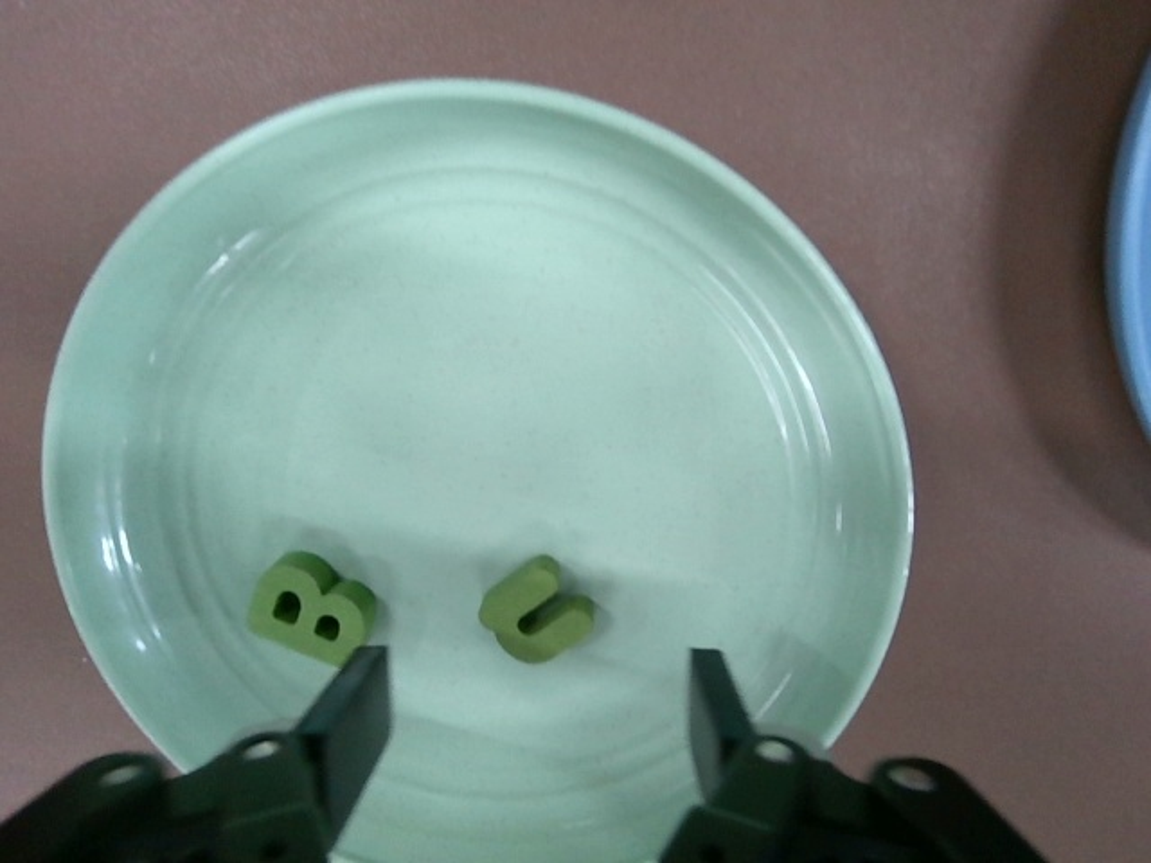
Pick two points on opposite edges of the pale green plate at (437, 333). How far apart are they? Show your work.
Actual size ≈ 19.1 cm
Edge pixels: (45, 471), (909, 471)
Size in pixels = 909 - 45 = 864 px
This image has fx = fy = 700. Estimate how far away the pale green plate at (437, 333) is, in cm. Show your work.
Depth = focal length × actual size / size in pixels = 700 × 19.1 / 864 = 15.5 cm
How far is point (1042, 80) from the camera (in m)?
0.151
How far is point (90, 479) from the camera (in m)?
0.162
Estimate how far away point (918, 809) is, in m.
0.096
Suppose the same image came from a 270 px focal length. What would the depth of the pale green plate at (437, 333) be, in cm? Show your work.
Depth = focal length × actual size / size in pixels = 270 × 19.1 / 864 = 6.0 cm
